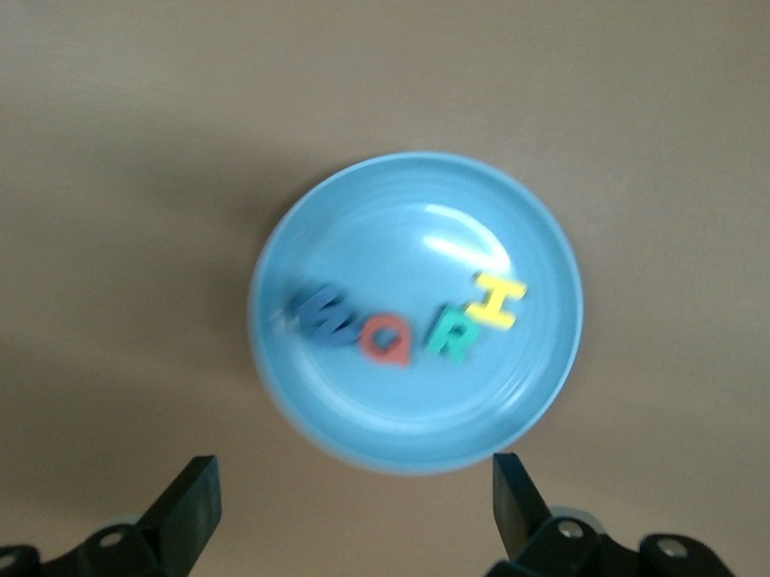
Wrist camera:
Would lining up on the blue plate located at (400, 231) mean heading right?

yes

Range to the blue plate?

29 cm, roughly.

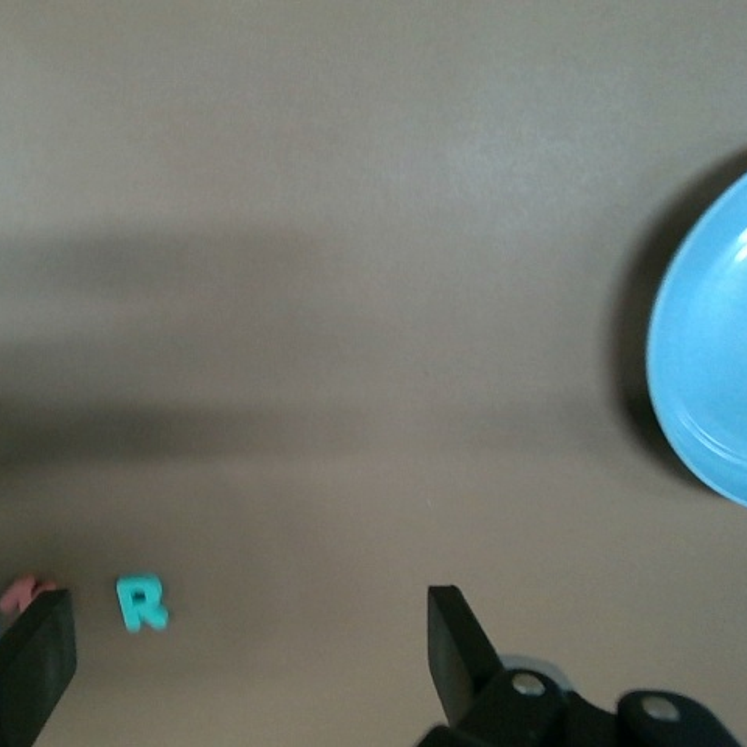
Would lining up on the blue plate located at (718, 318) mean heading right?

yes

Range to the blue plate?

31 cm, roughly.

